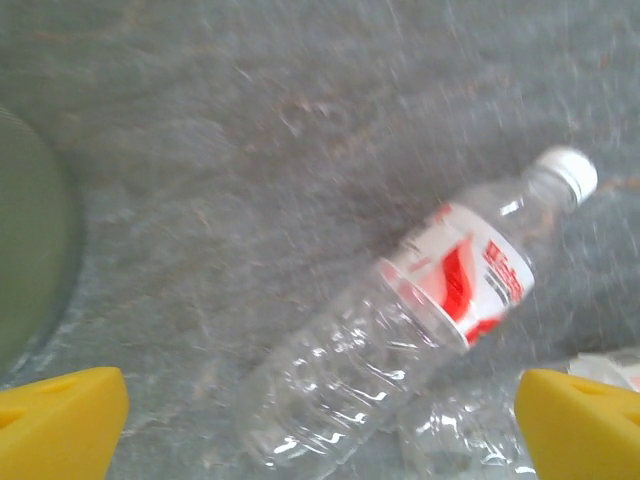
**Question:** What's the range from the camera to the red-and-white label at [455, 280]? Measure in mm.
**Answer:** 181

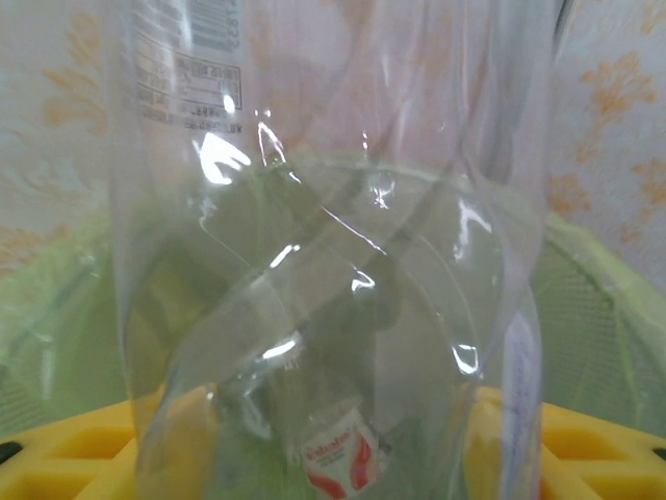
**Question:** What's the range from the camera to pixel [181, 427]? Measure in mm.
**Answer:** 76

